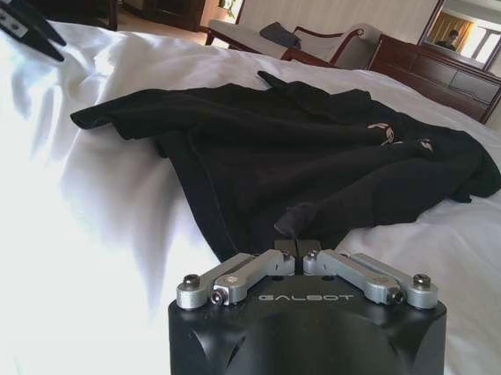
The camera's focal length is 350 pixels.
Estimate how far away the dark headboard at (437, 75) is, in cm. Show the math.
Physical size ~ 112.4 cm
Endpoints: (377, 48), (497, 103)
Apparent size = sqrt((497 - 377)**2 + (103 - 48)**2) = 132 px
Distance from the camera = focal length * physical size / apparent size = 350 * 112.4 / 132 = 298.0 cm
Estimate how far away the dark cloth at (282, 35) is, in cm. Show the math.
Physical size ~ 46.2 cm
Endpoints: (264, 27), (300, 43)
Apparent size = sqrt((300 - 264)**2 + (43 - 27)**2) = 39 px
Distance from the camera = focal length * physical size / apparent size = 350 * 46.2 / 39 = 414.6 cm
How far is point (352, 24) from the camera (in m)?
3.805
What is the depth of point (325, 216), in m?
0.309
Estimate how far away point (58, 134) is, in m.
0.315
